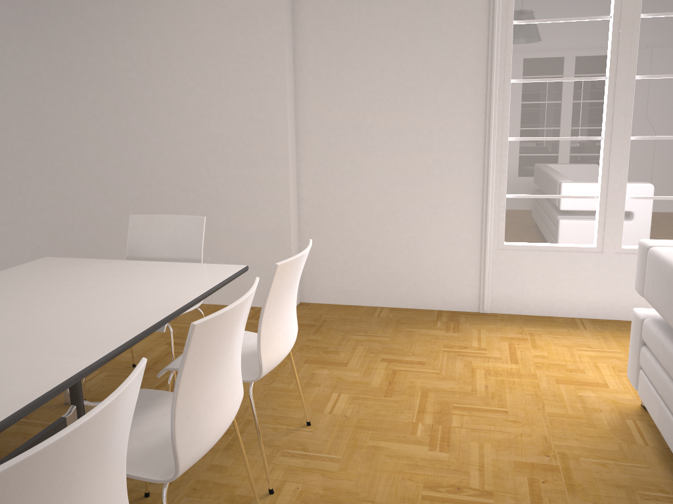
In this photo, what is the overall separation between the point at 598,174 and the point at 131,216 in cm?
313

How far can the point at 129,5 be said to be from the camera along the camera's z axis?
4402 mm

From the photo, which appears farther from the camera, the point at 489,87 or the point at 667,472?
the point at 489,87

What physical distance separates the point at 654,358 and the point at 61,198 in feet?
14.6

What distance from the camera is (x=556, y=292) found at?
428cm

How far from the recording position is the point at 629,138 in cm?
397

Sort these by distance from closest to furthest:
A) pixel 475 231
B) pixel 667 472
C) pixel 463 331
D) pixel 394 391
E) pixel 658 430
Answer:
pixel 667 472
pixel 658 430
pixel 394 391
pixel 463 331
pixel 475 231

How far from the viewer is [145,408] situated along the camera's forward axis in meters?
2.00

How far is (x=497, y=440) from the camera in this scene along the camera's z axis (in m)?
2.66

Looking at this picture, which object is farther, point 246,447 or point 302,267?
point 246,447

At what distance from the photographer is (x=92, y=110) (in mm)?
4645

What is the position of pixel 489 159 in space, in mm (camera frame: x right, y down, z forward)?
(1095, -577, 4160)

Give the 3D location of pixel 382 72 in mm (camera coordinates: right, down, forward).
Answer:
(333, -1223, 4253)

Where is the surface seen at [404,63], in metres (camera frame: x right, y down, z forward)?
(0.49, -1.28, 4.21)

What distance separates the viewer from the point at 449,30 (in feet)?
13.4

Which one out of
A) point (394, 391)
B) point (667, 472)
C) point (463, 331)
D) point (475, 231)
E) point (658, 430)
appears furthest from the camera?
point (475, 231)

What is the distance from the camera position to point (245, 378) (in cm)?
227

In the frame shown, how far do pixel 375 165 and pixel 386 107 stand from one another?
0.44m

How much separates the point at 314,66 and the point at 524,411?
2820mm

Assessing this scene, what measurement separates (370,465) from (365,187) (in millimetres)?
2397

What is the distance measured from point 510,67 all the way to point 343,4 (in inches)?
50.3

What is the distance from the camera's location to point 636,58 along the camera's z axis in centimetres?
387

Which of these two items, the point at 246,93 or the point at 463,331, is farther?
the point at 246,93
